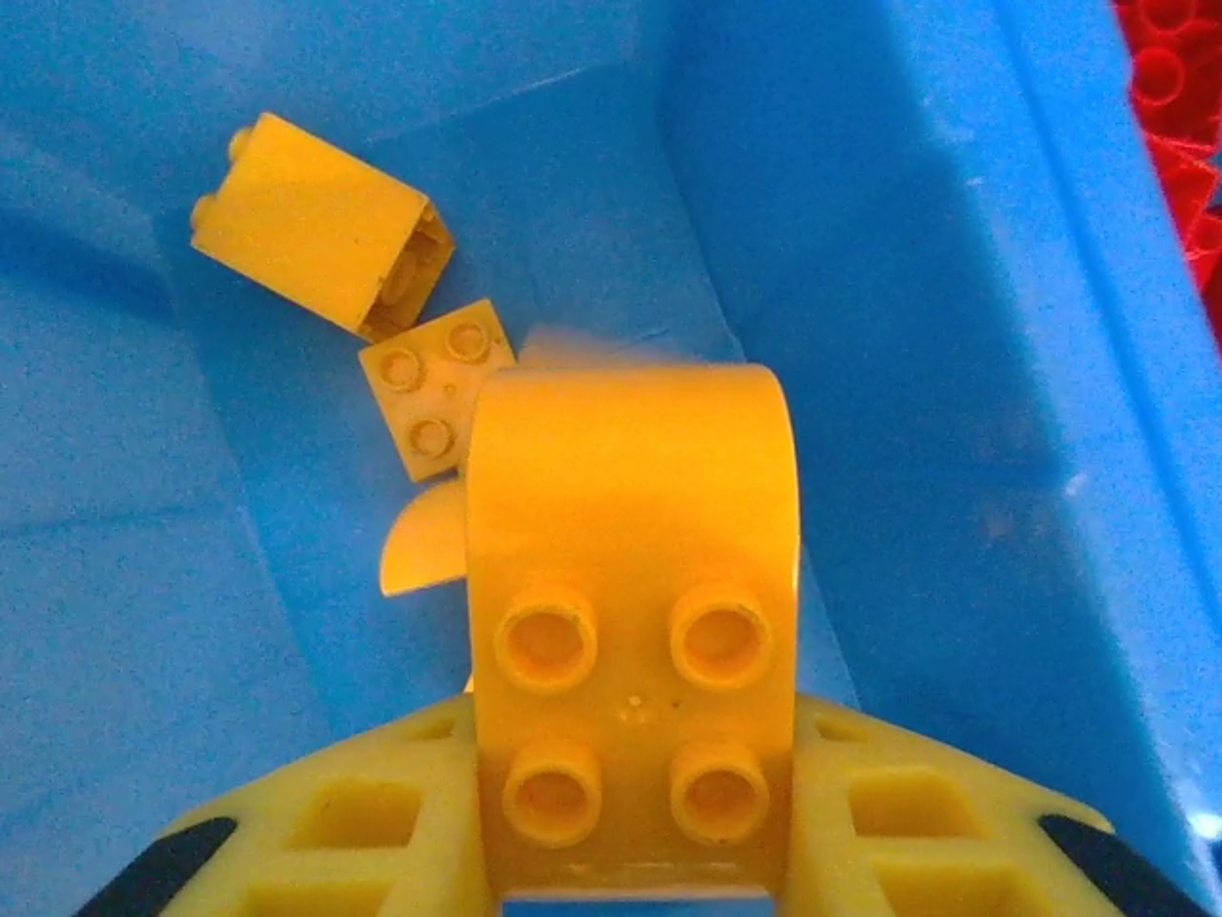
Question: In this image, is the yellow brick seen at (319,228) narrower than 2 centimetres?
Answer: No.

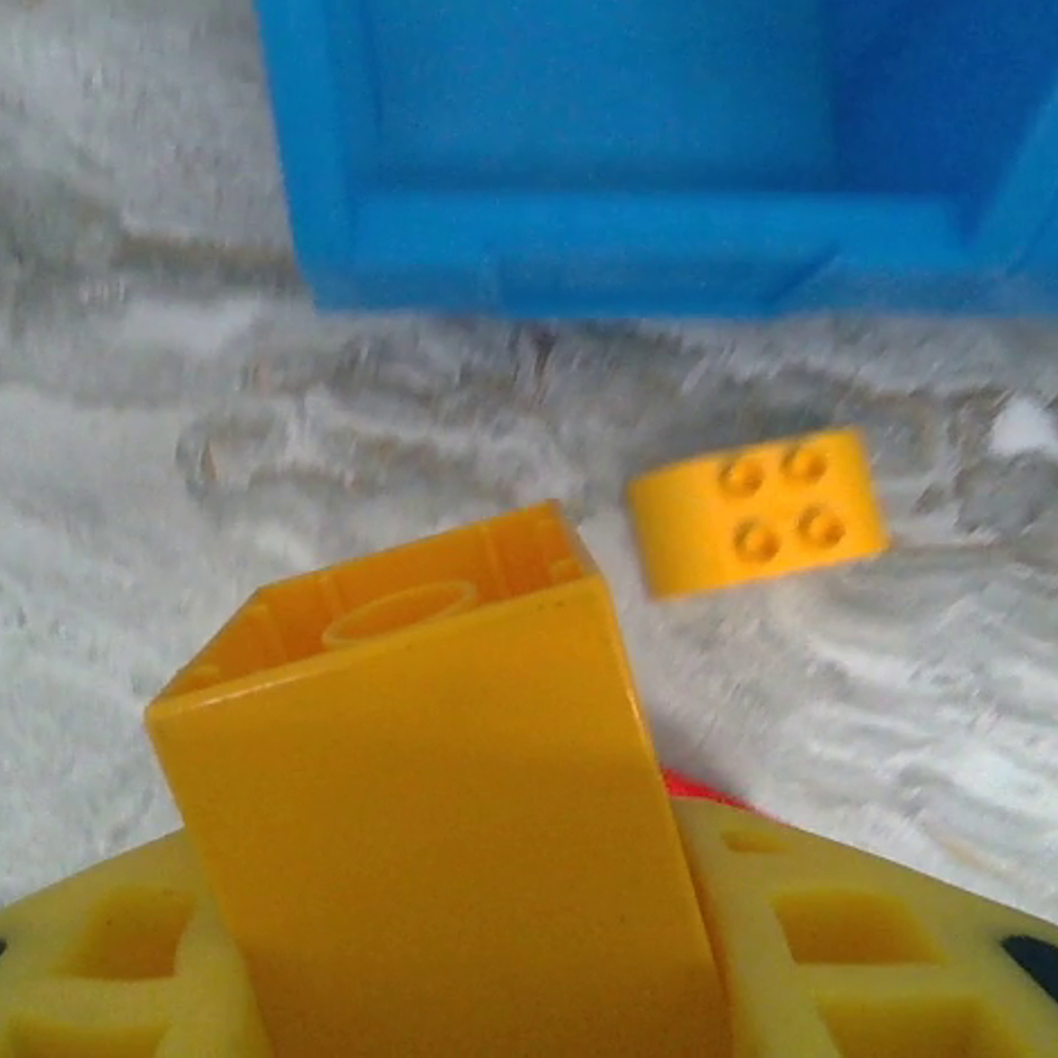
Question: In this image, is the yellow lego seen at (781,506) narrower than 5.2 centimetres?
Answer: Yes.

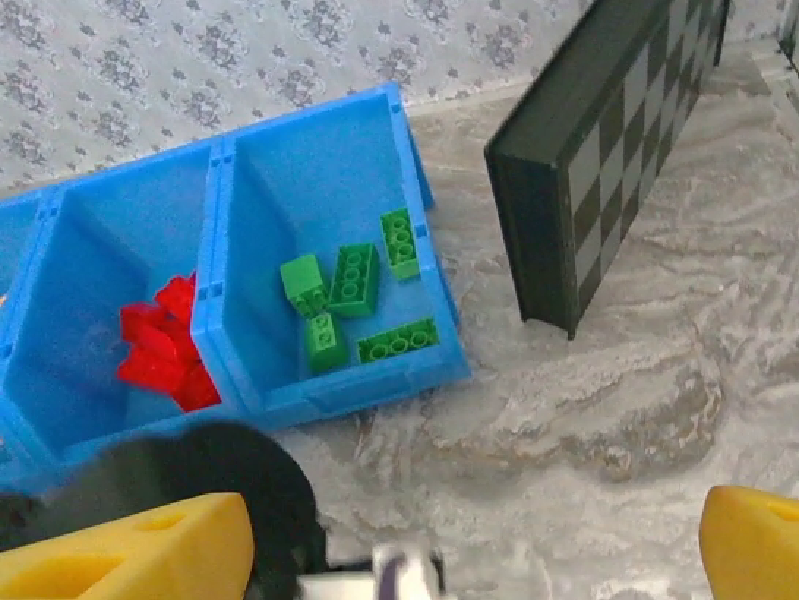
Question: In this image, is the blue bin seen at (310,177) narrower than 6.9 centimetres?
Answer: No.

